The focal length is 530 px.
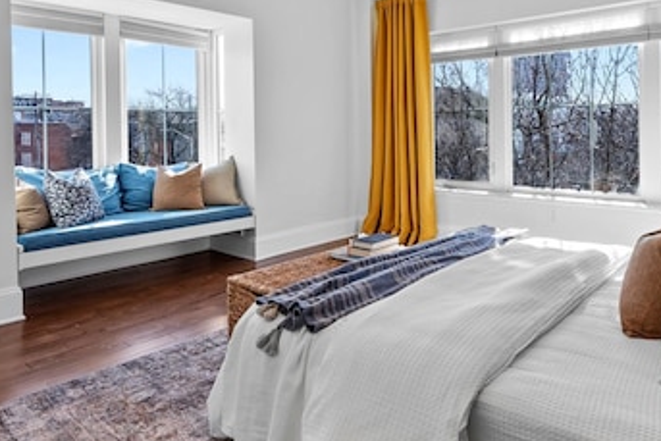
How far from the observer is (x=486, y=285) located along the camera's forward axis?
1.81 meters

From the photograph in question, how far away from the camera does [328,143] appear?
5062 millimetres

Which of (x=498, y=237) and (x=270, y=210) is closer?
(x=498, y=237)

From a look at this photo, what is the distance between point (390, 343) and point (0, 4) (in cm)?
303

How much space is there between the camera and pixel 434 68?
4723 mm

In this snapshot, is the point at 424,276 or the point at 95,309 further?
the point at 95,309

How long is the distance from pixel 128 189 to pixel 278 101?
4.51 feet

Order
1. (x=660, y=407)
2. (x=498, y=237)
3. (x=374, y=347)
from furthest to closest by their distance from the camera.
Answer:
(x=498, y=237), (x=374, y=347), (x=660, y=407)

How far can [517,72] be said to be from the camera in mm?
4231

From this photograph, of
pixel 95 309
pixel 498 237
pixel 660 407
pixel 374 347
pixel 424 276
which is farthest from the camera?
pixel 95 309

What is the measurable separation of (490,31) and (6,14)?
11.2 feet

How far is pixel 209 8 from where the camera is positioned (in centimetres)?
397

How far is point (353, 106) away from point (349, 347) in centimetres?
397

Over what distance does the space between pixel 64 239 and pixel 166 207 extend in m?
0.86

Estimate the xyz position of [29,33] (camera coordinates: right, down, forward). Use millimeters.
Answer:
(-2164, -1389, 4023)

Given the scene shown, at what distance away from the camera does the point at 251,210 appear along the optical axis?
454cm

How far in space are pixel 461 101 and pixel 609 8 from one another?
1502mm

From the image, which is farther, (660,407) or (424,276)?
(424,276)

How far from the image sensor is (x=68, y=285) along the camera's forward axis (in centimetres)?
411

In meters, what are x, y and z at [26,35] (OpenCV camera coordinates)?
(-2.18, -1.37, 4.01)

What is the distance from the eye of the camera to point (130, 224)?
3.84m

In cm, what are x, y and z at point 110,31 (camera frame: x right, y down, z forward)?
(-172, -152, 430)

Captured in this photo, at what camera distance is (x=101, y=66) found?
4.33 metres
